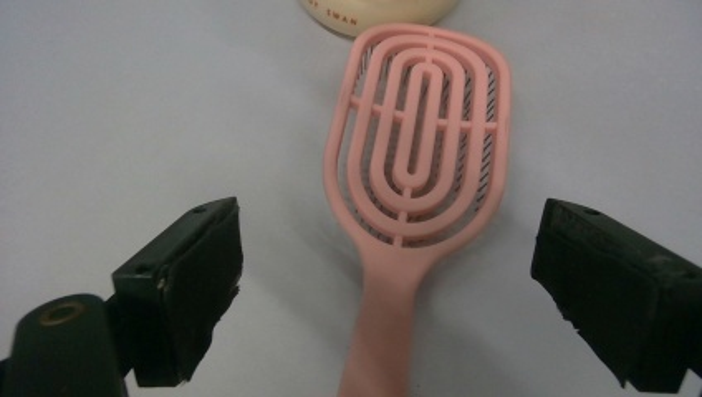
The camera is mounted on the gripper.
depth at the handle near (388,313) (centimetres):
13.4
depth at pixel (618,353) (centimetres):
6.9
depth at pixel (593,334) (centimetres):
7.5
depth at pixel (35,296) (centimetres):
16.3
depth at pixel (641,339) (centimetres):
6.4
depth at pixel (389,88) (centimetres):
15.5
